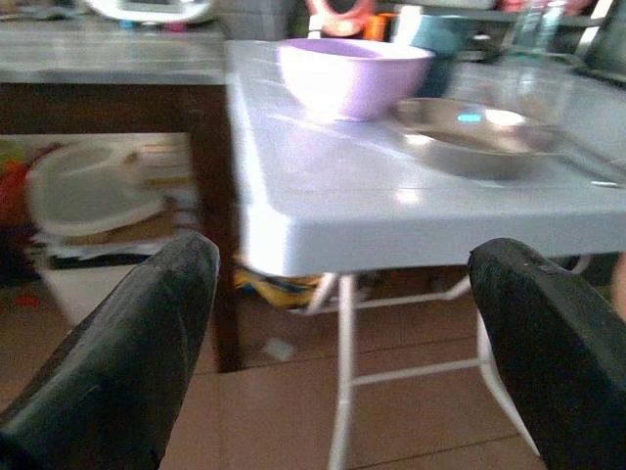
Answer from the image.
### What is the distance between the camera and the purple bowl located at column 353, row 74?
Depth: 341 millimeters.

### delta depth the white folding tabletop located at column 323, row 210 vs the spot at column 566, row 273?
I'd say 152 millimeters.

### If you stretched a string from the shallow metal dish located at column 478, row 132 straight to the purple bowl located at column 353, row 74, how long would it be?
That's roughly 128 millimeters.

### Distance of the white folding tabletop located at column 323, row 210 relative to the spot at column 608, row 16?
Close to 1181 millimeters.

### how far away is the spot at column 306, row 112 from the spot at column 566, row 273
Best guess: 345 millimeters.

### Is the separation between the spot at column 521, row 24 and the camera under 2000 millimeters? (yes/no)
Yes.

